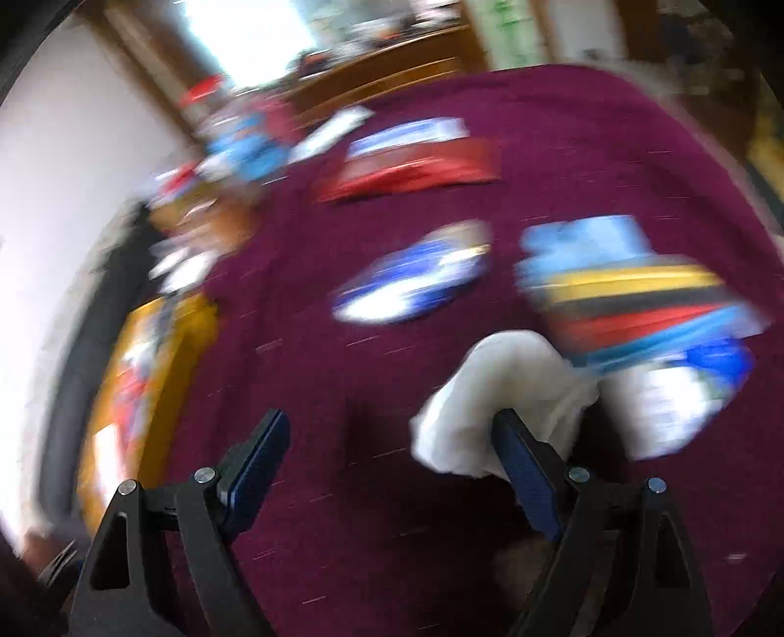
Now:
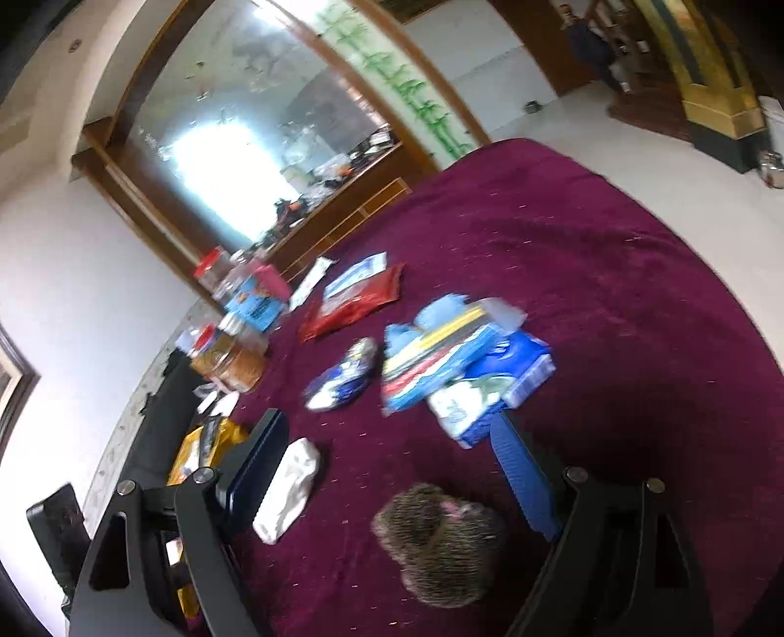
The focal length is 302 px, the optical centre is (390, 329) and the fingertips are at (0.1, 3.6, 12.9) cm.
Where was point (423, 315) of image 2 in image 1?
[590, 228]
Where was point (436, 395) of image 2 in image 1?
[652, 375]
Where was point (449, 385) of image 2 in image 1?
[666, 366]
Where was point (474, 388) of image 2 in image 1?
[694, 383]
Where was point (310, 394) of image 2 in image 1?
[351, 295]
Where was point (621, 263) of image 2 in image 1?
[775, 294]
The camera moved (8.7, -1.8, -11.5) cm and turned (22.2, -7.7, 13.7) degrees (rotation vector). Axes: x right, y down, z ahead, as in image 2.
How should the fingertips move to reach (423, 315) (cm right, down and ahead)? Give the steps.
Same point in image 1: (590, 228)
Lens distortion: too large to triangulate
Depth by eye: about 24.4 cm
Right of the camera = (x - centre x) * depth / focal length = (423 - 390) * 24.4 / 302 = 2.7 cm
Down from the camera = (y - centre y) * depth / focal length = (315 - 329) * 24.4 / 302 = -1.1 cm
Offset = (right, down, depth) - fingertips = (2.7, -1.1, 24.4) - (0.1, 3.6, 12.9) = (2.6, -4.7, 11.5) cm
Would closing now pinch that exact spot? no
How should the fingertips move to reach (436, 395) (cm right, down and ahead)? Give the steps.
Same point in image 1: (652, 375)
Lens distortion: too large to triangulate
Depth by eye: about 18.1 cm
Right of the camera: about 2.8 cm
Down from the camera: about 4.1 cm
Offset = (right, down, depth) - fingertips = (2.8, 4.1, 18.1) - (0.1, 3.6, 12.9) = (2.7, 0.5, 5.2) cm
Would closing now pinch that exact spot? no
